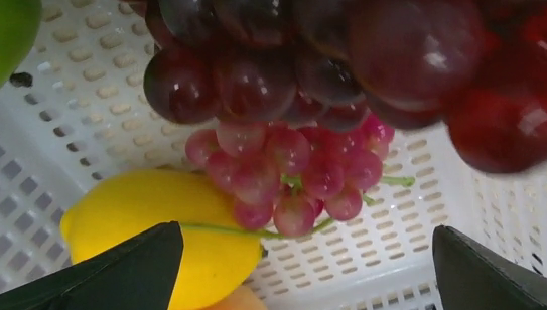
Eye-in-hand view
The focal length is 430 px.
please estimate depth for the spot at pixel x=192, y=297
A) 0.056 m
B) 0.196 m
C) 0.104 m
B
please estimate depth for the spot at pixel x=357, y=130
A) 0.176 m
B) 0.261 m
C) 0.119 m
A
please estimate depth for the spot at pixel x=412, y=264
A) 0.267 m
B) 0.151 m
A
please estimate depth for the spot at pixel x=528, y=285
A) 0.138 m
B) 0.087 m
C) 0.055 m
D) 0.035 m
B
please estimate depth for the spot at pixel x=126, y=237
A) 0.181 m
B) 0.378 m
A
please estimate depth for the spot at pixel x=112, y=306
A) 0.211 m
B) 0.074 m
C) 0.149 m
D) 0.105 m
D
